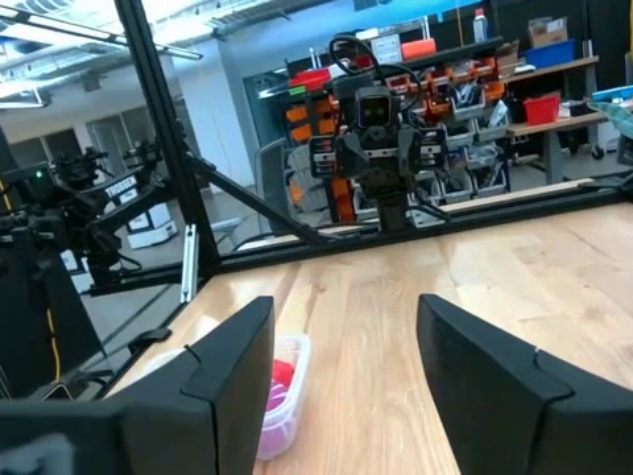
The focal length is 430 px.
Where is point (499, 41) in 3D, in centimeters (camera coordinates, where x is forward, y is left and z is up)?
(200.5, -85.1, 91.3)

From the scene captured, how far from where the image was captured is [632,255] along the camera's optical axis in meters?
0.513

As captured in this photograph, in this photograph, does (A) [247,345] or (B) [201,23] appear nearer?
(A) [247,345]

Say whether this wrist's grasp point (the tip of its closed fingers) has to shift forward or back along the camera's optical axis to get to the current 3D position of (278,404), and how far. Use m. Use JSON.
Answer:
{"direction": "forward", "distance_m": 0.223}

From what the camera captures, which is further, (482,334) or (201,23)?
(201,23)

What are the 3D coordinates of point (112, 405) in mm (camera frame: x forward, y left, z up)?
(34, 17, -14)

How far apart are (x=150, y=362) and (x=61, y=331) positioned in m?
2.281

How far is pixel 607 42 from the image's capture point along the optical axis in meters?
3.546

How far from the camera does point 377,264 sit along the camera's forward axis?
0.684m

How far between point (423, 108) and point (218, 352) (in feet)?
7.152

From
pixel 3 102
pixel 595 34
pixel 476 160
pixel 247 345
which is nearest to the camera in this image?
pixel 247 345

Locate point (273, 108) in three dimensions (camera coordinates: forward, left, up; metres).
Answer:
(4.688, 0.474, 1.415)

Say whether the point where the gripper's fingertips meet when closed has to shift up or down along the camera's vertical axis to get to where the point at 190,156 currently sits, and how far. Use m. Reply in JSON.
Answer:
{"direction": "up", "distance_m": 0.162}

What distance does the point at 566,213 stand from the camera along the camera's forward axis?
2.292ft

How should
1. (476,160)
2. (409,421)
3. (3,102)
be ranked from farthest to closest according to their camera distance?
(3,102)
(476,160)
(409,421)

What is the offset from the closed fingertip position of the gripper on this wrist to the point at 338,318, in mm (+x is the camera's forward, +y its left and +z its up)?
(429, -20, -83)

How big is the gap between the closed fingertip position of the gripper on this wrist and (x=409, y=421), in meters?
0.273

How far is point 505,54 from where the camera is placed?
2.119 meters

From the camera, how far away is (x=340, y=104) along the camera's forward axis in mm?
632

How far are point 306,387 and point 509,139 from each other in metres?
1.972

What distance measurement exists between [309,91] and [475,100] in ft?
3.131

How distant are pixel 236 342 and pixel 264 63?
16.167ft

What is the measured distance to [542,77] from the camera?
3609 mm

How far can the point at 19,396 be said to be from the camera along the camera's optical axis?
205.4cm

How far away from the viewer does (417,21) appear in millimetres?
3648

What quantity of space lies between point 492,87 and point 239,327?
7.303 feet
